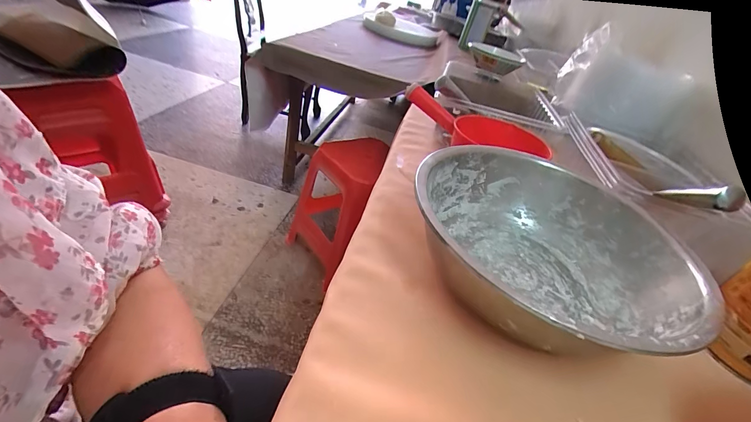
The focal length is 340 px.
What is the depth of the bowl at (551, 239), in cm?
43.9
